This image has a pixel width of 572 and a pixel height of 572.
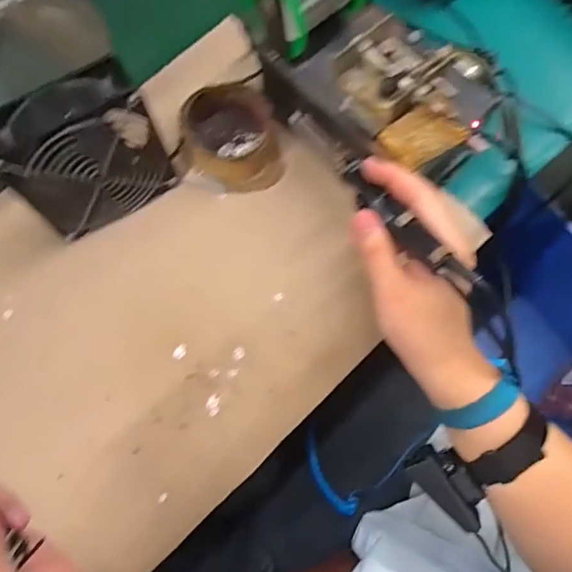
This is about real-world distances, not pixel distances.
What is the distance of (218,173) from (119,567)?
34.3cm

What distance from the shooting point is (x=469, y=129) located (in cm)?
39.9

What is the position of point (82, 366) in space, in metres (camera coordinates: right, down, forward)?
(-0.175, 0.072, 0.415)

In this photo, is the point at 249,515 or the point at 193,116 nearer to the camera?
the point at 193,116

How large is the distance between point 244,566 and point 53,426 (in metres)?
0.251

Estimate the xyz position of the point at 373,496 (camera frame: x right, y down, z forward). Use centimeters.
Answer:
(9.0, 21.8, 47.2)

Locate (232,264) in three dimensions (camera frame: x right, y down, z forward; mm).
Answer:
(-51, -18, 472)

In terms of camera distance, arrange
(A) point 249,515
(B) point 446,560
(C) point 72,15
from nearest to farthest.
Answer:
(C) point 72,15, (B) point 446,560, (A) point 249,515

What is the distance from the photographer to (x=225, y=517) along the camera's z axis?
0.536 meters

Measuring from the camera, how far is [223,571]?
47.7 centimetres

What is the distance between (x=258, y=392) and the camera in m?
0.399

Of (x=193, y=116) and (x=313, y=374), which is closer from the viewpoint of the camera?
(x=313, y=374)

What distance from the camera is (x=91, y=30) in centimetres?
39.9

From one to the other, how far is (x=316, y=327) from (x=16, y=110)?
0.277m

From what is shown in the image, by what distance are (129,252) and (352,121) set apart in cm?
22.8

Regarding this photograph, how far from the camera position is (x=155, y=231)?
454 mm

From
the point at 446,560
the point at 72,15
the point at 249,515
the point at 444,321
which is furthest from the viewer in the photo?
the point at 249,515

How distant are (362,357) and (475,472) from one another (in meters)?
0.127

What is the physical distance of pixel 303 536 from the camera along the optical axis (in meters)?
0.491

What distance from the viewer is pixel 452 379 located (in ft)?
1.123

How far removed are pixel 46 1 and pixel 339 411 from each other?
0.451 m

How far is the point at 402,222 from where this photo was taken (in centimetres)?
33.0
